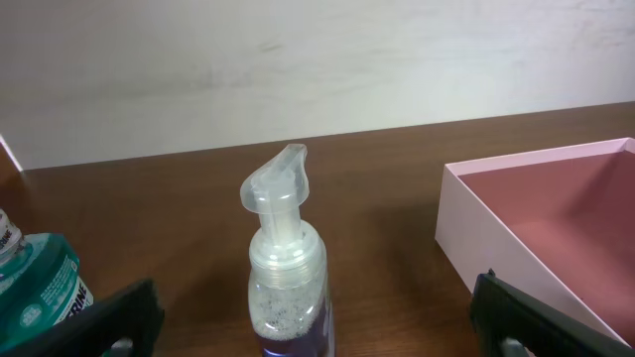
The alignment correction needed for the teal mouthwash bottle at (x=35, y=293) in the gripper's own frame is 15.3 centimetres left and 5.9 centimetres down.
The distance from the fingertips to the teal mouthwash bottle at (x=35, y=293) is 17.3 centimetres.
